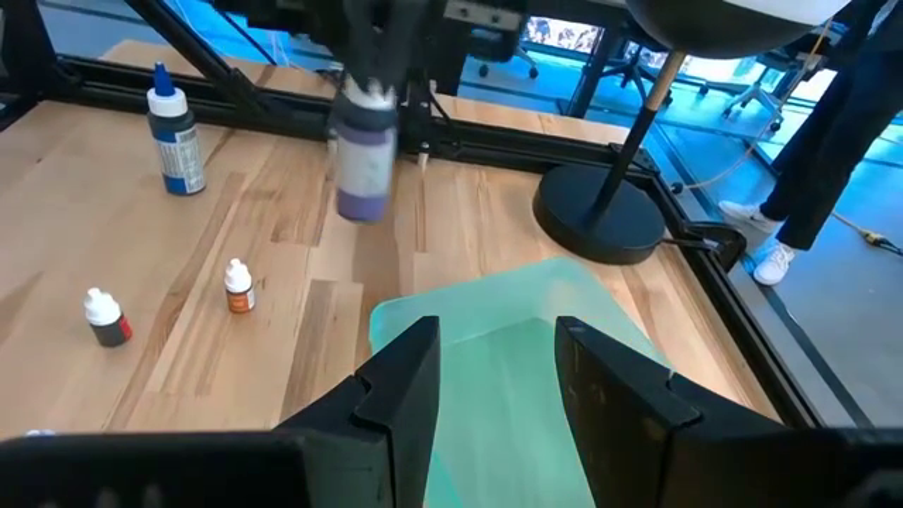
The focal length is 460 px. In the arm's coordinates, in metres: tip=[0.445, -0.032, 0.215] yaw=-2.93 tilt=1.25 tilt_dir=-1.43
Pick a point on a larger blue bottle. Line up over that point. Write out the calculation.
Larger blue bottle: at (168, 134)
Where the gripper would land: below the picture
Gap right in the picture ≈ -0.237 m
Gap up in the picture ≈ 0.292 m
Picture right, in the arm's axes = (cos(yaw), sin(yaw)) = (cos(-2.93), sin(-2.93)) = (-0.978, -0.210)
Picture up, in the arm's axes = (-sin(yaw), cos(yaw)) = (0.210, -0.978)
Move = gap right · picture right + gap up · picture up = -0.237 · (-0.978, -0.210) + 0.292 · (0.210, -0.978) = (0.293, -0.236) m
Target = tip + move = (0.445, -0.032) + (0.293, -0.236) = (0.738, -0.268) m
Length of the move = √(0.293² + (-0.236)²) = 0.376 m
Lined up before the move (within 0.02 m)? 0.376 ≥ 0.02, so no
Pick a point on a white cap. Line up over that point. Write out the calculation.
White cap: at (370, 95)
Where the gripper would land: below the picture
Gap right in the picture ≈ -0.052 m
Gap up in the picture ≈ 0.147 m
Picture right, in the arm's axes = (cos(yaw), sin(yaw)) = (cos(-2.93), sin(-2.93)) = (-0.978, -0.210)
Picture up, in the arm's axes = (-sin(yaw), cos(yaw)) = (0.210, -0.978)
Move = gap right · picture right + gap up · picture up = -0.052 · (-0.978, -0.210) + 0.147 · (0.210, -0.978) = (0.082, -0.133) m
Target = tip + move = (0.445, -0.032) + (0.082, -0.133) = (0.527, -0.165) m
Length of the move = √(0.082² + (-0.133)²) = 0.156 m
Lined up before the move (within 0.02 m)? 0.156 ≥ 0.02, so no
